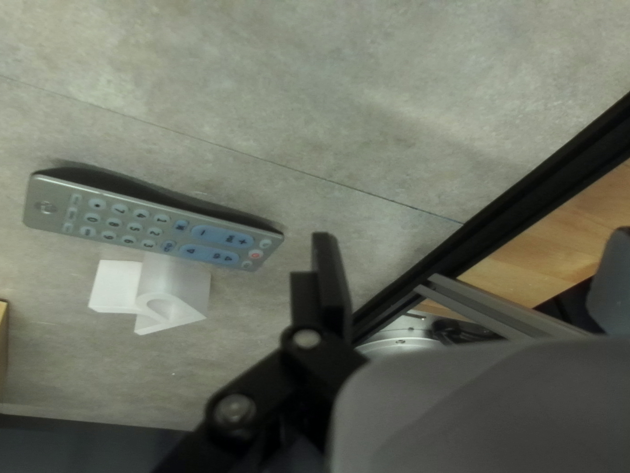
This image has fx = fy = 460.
Operator: Which is further off, the spot at x=195, y=384 or the table at x=246, y=87? Format: JSON
Robot: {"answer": "spot at x=195, y=384"}
Operator: Work out how far the spot at x=38, y=374 is from the table at x=246, y=87. Give it in centimeters. No need to be exact. Format: JSON
Robot: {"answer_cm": 48}
Operator: Along the viewing direction, how far away is the spot at x=509, y=155 (centimeters)? No need to be exact. Format: JSON
Robot: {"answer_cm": 28}
Operator: Distance, the spot at x=438, y=225 to the spot at x=366, y=308 (centimeters)? No need to be exact. Format: JSON
Robot: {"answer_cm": 12}
Operator: I'd like to know the distance between the spot at x=195, y=384 and the spot at x=509, y=155. Give it in centimeters. No need to be exact. Format: JSON
Robot: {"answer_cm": 46}
Operator: Estimate depth: the spot at x=38, y=374. Give it in centimeters. No need to be exact. Format: JSON
Robot: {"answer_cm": 54}
Operator: Depth reading at the spot at x=366, y=308 (centimeters)? No need to be exact. Format: JSON
Robot: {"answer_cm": 43}
